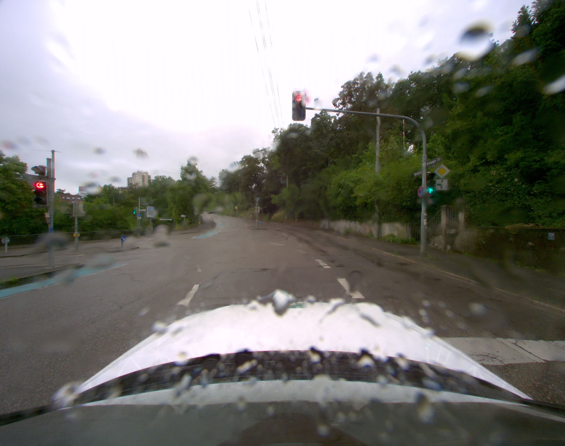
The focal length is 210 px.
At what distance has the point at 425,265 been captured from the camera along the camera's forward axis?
7033mm

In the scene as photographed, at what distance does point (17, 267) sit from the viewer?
8.50 m

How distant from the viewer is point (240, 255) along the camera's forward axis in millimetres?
9590

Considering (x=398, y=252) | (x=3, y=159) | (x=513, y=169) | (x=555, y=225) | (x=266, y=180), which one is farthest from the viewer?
(x=266, y=180)

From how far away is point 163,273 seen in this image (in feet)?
21.4

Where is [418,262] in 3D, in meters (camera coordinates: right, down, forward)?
(4.64, 1.40, 7.45)

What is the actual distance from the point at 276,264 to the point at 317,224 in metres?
23.4

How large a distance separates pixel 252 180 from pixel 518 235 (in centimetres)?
5051

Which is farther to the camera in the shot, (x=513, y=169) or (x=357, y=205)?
(x=357, y=205)

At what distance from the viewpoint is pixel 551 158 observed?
18.4ft

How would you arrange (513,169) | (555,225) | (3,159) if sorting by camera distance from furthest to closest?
(3,159), (513,169), (555,225)

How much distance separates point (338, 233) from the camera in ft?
66.3

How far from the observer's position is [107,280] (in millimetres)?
6072

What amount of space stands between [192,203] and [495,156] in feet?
115

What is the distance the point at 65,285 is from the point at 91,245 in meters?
15.7

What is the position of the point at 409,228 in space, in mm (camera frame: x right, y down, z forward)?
(7130, 405, 12248)

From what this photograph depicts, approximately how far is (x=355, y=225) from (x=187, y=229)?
75.9 ft

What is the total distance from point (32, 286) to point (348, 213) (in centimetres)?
2017

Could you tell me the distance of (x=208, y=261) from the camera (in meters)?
8.30

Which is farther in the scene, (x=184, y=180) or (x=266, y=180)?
(x=266, y=180)

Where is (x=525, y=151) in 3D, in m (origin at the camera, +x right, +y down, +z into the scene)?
(7.76, -2.26, 6.88)

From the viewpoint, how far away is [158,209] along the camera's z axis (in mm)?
71925

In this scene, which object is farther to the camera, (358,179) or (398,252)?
(358,179)
